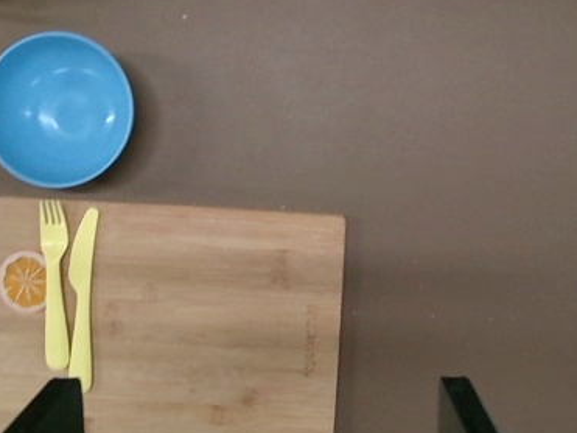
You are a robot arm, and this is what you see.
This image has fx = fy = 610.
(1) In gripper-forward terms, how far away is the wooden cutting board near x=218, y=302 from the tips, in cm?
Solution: 39.0 cm
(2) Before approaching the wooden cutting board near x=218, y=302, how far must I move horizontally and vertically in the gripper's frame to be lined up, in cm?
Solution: left 6.7 cm and down 10.4 cm
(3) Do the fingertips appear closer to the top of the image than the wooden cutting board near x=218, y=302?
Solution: no
